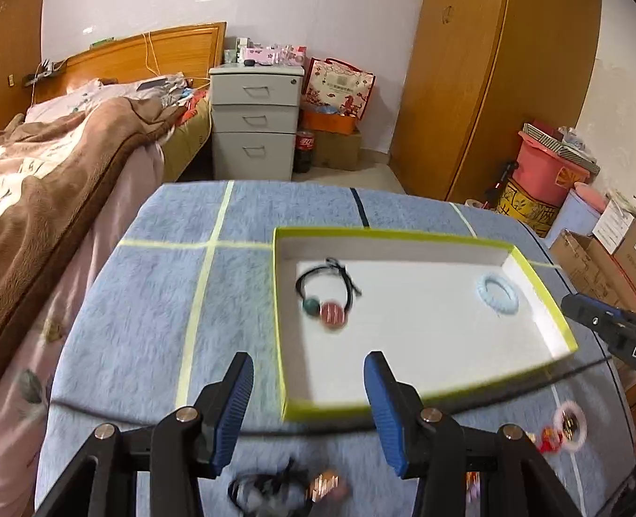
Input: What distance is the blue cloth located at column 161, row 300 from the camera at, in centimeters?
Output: 20 cm.
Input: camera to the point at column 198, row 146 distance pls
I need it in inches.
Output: 41 in.
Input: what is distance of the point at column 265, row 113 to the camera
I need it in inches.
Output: 44 in.
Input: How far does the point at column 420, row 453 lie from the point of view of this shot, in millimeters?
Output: 60 mm.
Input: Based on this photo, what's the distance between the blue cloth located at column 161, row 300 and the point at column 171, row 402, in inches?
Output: 3 in.
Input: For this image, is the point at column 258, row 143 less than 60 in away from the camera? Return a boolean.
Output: True
